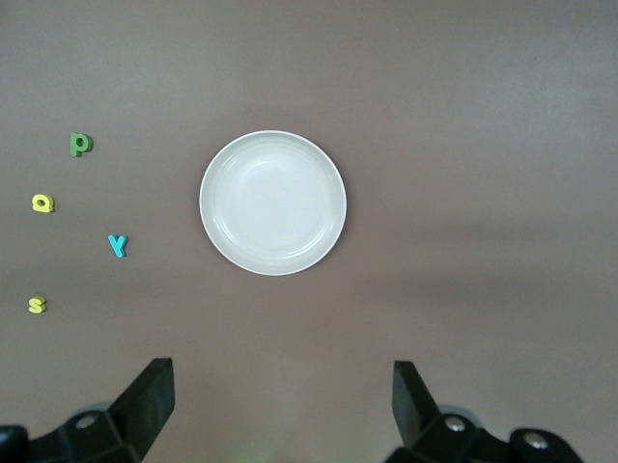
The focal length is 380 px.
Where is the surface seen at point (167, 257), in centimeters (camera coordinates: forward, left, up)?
(55.3, 21.4, -3.6)

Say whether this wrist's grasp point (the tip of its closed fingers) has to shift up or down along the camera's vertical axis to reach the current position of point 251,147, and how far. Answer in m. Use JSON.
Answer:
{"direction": "up", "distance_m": 0.174}

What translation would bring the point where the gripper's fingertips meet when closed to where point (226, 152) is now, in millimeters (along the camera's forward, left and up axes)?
(329, 101, 166)

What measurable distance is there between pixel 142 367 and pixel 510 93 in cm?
67.9

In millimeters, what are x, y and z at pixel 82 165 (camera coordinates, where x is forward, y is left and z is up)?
(523, 323, 96)

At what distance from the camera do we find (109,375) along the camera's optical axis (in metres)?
0.61

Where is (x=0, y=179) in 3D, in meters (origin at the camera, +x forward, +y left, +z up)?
(0.531, 0.446, 0.076)

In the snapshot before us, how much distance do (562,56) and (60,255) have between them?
0.75m

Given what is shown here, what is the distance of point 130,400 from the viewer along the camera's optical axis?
0.382 feet

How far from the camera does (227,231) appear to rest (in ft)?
1.74

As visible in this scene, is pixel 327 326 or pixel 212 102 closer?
pixel 212 102

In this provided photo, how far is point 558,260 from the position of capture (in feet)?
1.76

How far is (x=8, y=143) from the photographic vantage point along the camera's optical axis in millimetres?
518

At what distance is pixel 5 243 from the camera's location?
1.818 ft

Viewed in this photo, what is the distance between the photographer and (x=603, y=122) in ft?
1.61

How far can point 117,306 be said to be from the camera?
1.887 ft

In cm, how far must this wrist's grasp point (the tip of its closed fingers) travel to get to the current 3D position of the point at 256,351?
44.9

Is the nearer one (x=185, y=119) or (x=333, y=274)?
(x=185, y=119)

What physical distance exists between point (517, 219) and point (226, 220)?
1.347 feet

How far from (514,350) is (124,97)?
67.6 centimetres

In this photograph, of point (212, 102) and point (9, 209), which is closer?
point (212, 102)

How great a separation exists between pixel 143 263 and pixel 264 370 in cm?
25.1

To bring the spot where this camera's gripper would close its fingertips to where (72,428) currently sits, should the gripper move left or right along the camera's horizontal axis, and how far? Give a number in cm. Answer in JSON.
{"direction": "left", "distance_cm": 5.5}

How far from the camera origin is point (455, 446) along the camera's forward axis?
95 mm

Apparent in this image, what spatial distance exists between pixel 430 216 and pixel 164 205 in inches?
14.89
